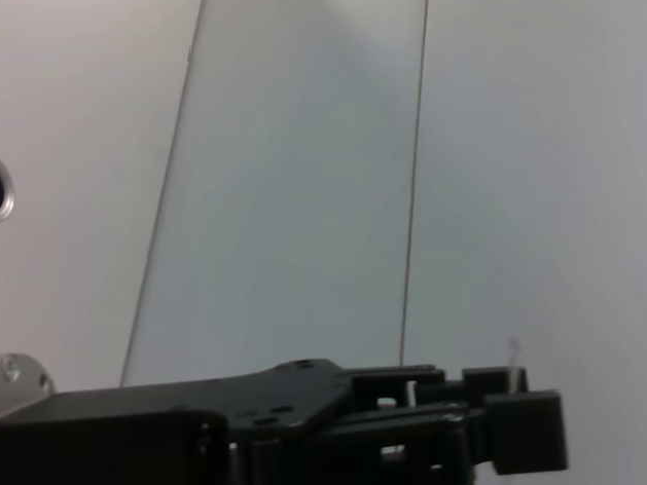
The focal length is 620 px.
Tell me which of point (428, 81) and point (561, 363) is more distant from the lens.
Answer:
Point (428, 81)
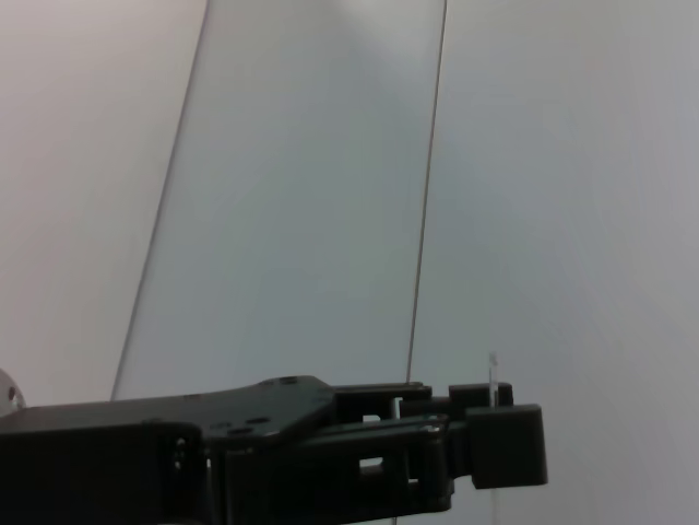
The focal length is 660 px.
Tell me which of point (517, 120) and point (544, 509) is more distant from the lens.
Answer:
Point (517, 120)
